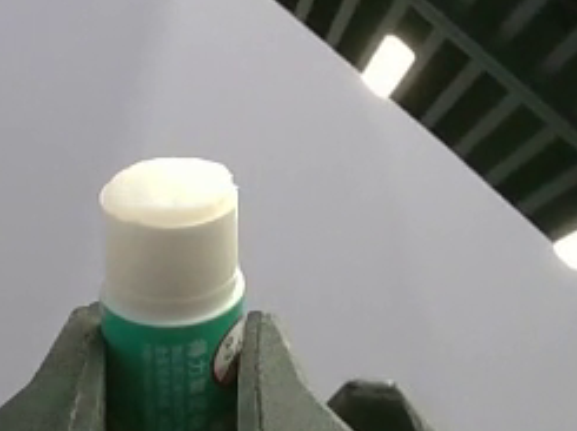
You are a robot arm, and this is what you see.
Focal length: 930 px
How wide does the hand have to open to take the white cap @ (168, 208) in mm? Reply in plain English.
It's about 16 mm across.
How far into the scene is the green glue stick, counting from the camera in mm? Reply in plain English.
Looks like 116 mm.
How far into the scene is the white cap @ (168, 208), counting from the camera in mm? Reply in plain English.
That's 114 mm.
